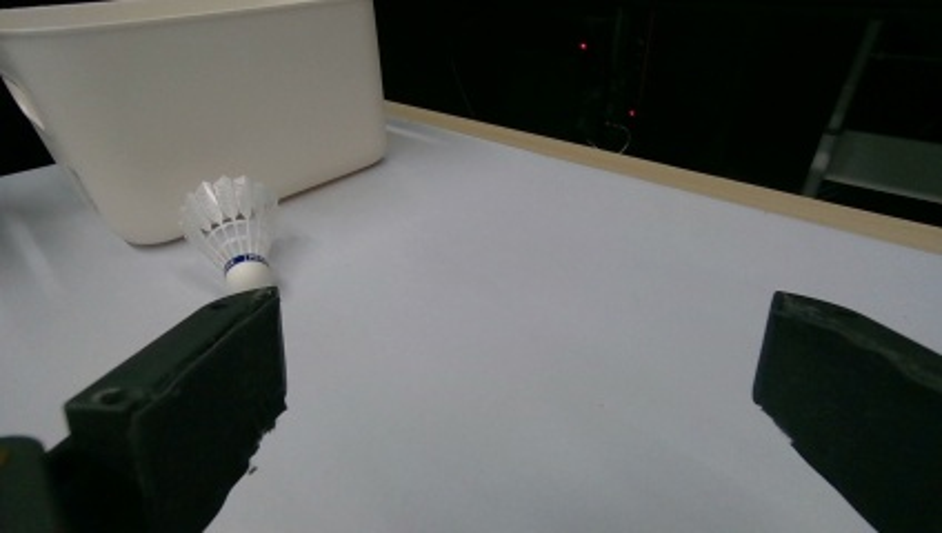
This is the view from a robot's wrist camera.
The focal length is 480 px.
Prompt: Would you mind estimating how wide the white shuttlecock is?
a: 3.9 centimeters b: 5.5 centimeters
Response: b

